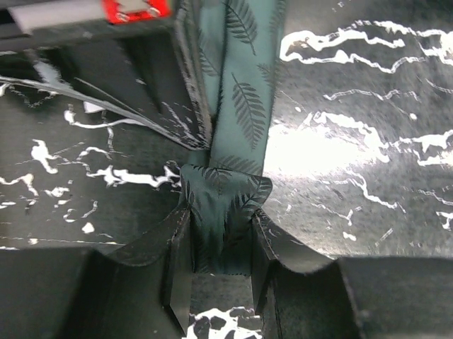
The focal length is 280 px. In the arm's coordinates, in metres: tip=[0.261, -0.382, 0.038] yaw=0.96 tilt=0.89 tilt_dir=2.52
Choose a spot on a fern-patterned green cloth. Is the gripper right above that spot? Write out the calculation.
Fern-patterned green cloth: pixel (225, 187)
Spot straight below the gripper: (224, 207)
Gap right in the image ≈ 0.000 m
Gap up in the image ≈ 0.012 m
Image right, in the arm's axes = (cos(yaw), sin(yaw)) = (cos(0.96), sin(0.96)) = (0.574, 0.819)
Image up, in the arm's axes = (-sin(yaw), cos(yaw)) = (-0.819, 0.574)
Move = gap right × image right + gap up × image up = 0.000 × (0.574, 0.819) + 0.012 × (-0.819, 0.574) = (-0.010, 0.007) m
Goal = tip + move = (0.261, -0.382) + (-0.010, 0.007) = (0.251, -0.375) m
Length of the move = √((-0.010)² + 0.007²) = 0.012 m
Lined up (within 0.02 m)? 0.012 < 0.02, so yes
